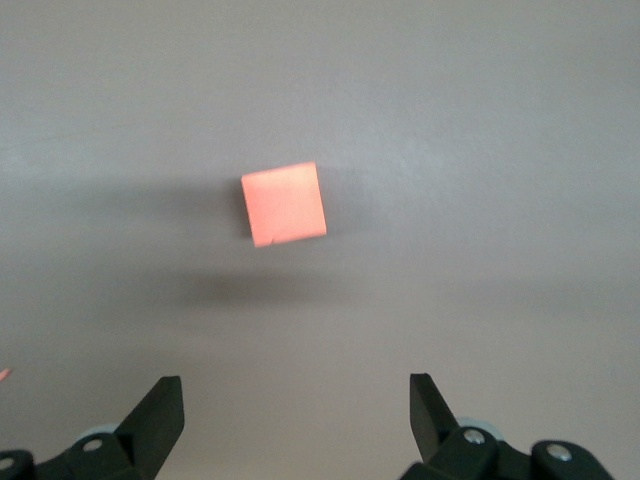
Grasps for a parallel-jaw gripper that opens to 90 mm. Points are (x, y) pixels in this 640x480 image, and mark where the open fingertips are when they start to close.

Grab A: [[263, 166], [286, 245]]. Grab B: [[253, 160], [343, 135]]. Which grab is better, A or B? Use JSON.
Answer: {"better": "A", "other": "slips"}

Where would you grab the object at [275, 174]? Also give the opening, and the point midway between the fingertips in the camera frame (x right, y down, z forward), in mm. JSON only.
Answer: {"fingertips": [[241, 212], [331, 195]], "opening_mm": 84, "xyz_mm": [-33, -35, 357]}

